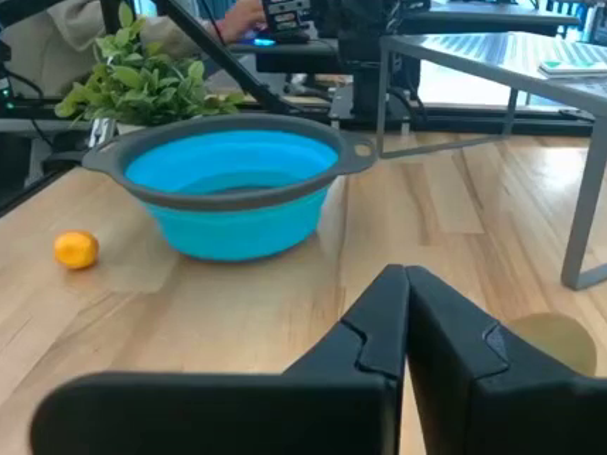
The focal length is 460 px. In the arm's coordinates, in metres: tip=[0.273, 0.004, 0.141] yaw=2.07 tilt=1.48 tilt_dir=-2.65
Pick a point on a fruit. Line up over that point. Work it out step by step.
Fruit: at (75, 243)
Spot straight below the gripper: below the picture
Offset right in the picture ≈ -0.237 m
Offset up in the picture ≈ 0.223 m
Picture right, in the arm's axes = (cos(yaw), sin(yaw)) = (cos(2.07), sin(2.07)) = (-0.479, 0.878)
Picture up, in the arm's axes = (-sin(yaw), cos(yaw)) = (-0.878, -0.479)
Move = offset right * picture right + offset up * picture up = -0.237 * (-0.479, 0.878) + 0.223 * (-0.878, -0.479) = (-0.082, -0.315) m
Target = tip + move = (0.273, 0.004) + (-0.082, -0.315) = (0.191, -0.311) m
Length of the move = sqrt((-0.082)^2 + (-0.315)^2) = 0.325 m
Lined up before moving (within 0.02 m)? 0.325 >= 0.02, so no
